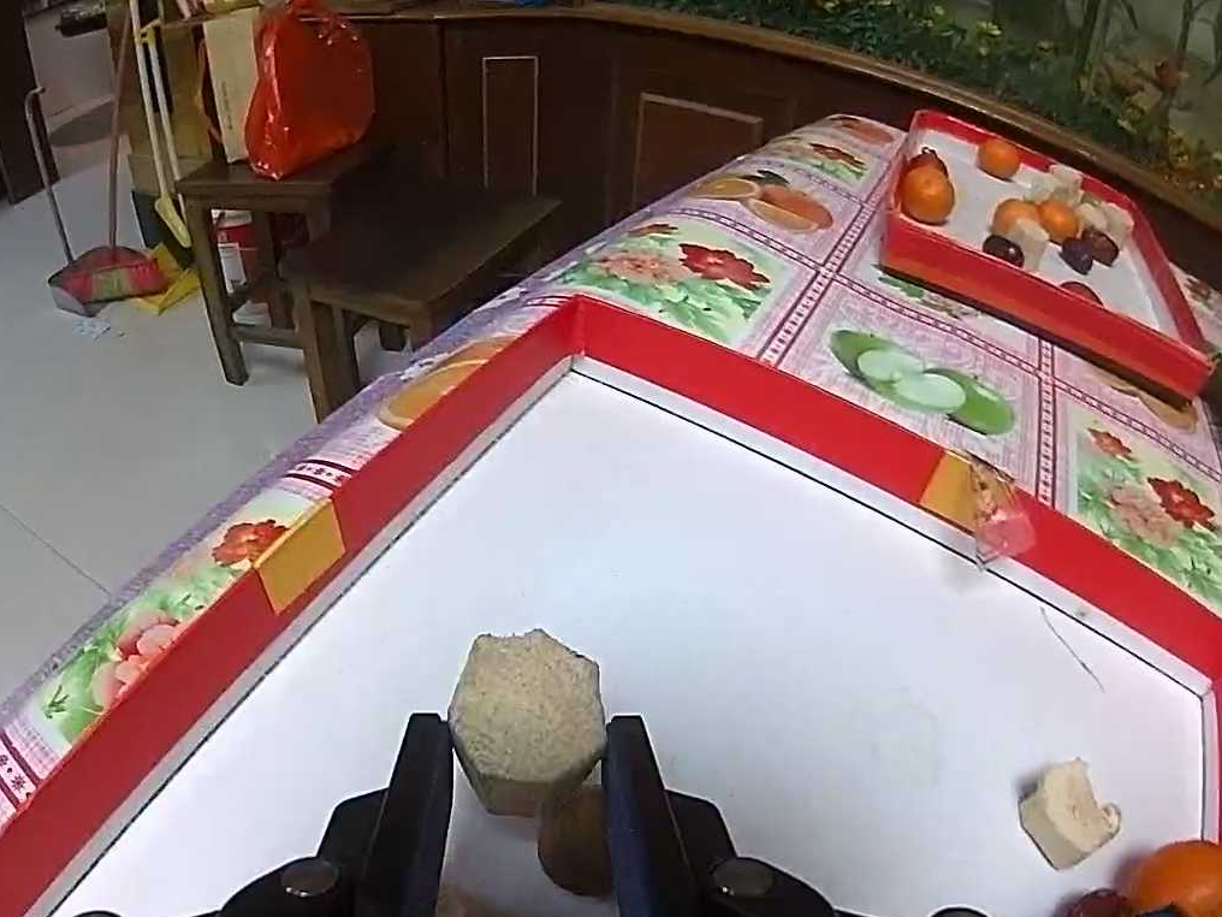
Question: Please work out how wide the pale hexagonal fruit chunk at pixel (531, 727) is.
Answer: Close to 0.025 m.

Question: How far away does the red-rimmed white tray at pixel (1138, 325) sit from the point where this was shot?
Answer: Approximately 0.266 m.

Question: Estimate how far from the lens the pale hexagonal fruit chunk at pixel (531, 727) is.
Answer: It's about 0.113 m away.

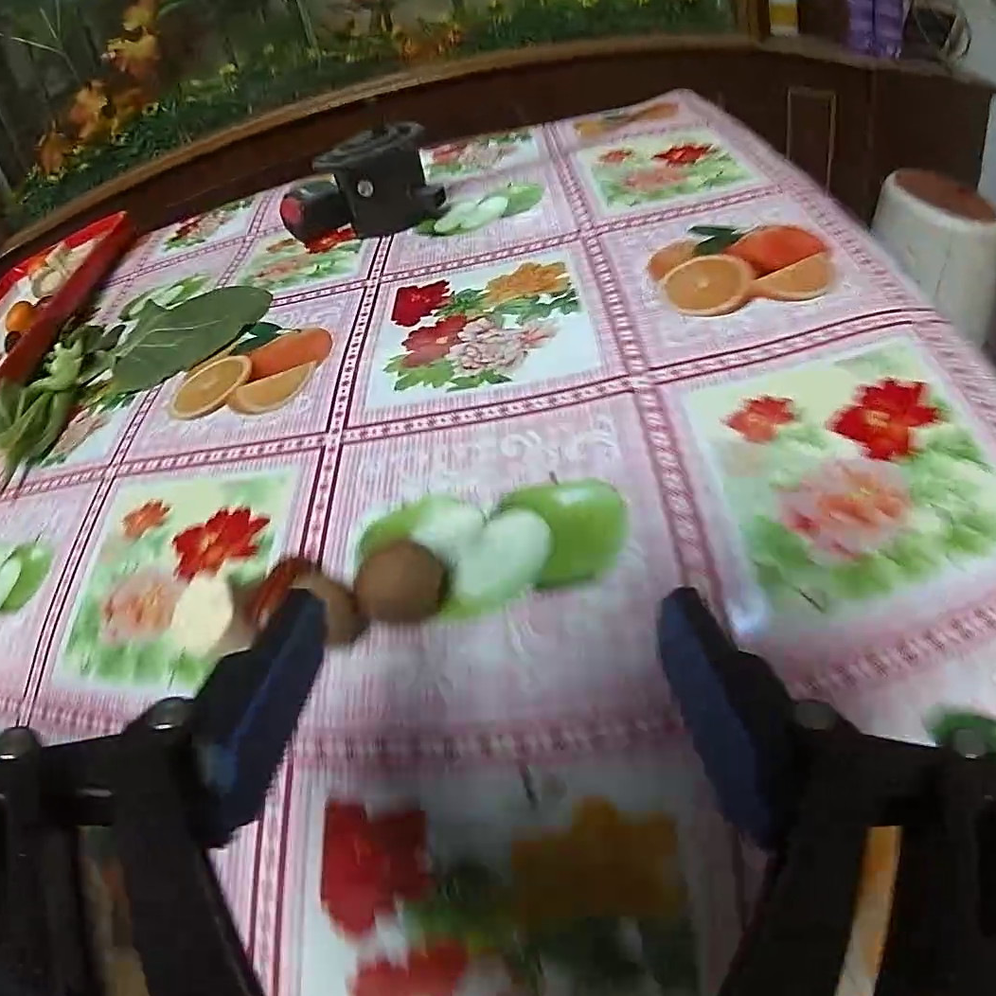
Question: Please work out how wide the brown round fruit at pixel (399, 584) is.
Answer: Close to 0.025 m.

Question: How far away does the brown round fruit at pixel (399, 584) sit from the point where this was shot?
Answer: Approximately 0.151 m.

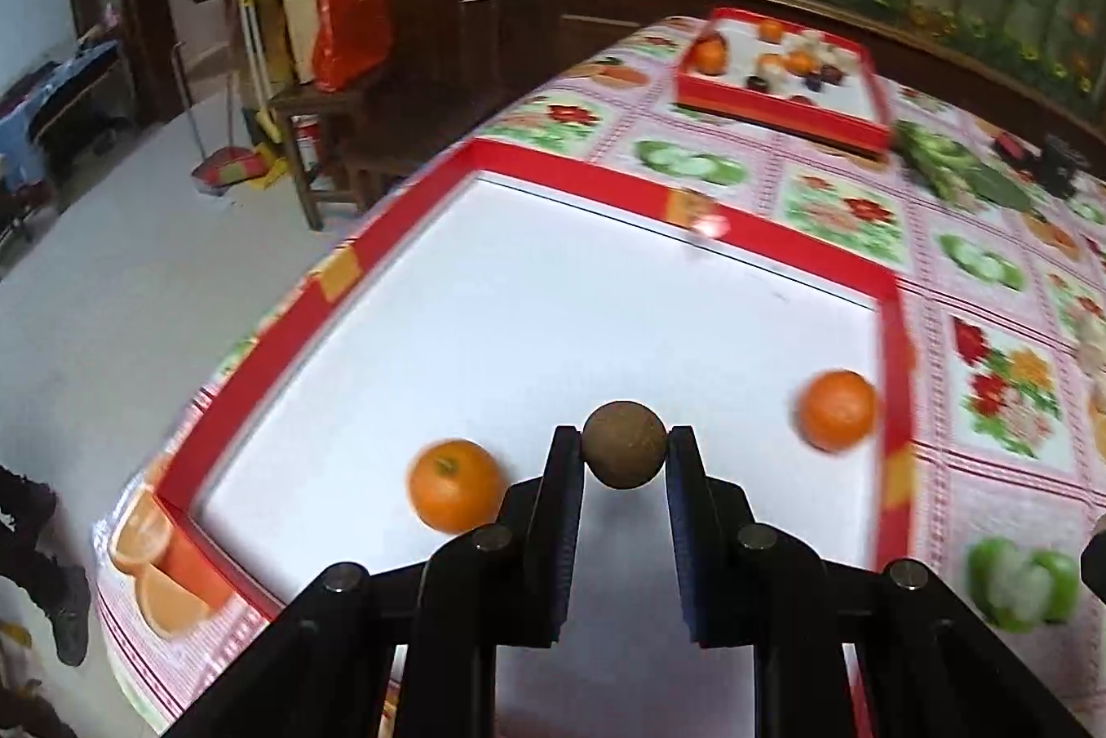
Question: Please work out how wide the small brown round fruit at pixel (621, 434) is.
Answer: Close to 0.019 m.

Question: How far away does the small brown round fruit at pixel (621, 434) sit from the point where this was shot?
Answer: Approximately 0.111 m.

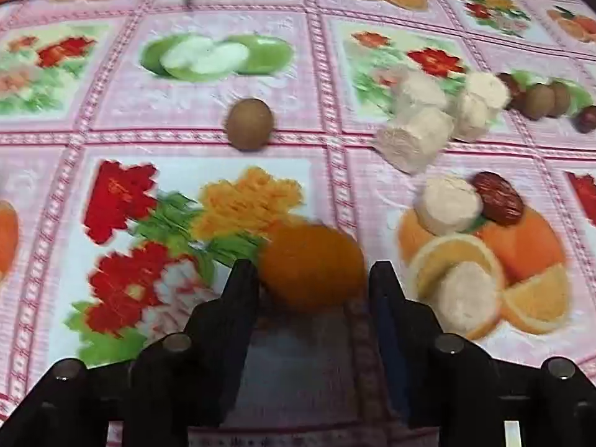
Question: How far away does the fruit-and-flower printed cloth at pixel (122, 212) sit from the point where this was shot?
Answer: Approximately 0.136 m.

